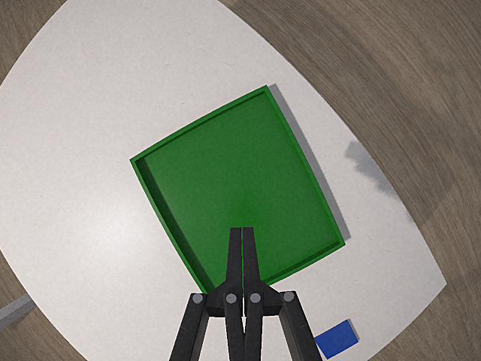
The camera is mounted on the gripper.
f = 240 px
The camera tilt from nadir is 3°.
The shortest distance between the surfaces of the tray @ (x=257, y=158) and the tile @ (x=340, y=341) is 123 mm.
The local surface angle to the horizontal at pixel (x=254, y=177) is 0°.
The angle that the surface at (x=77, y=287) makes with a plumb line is 90°.
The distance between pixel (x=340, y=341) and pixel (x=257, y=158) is 298 mm.
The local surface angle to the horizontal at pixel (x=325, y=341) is 0°.
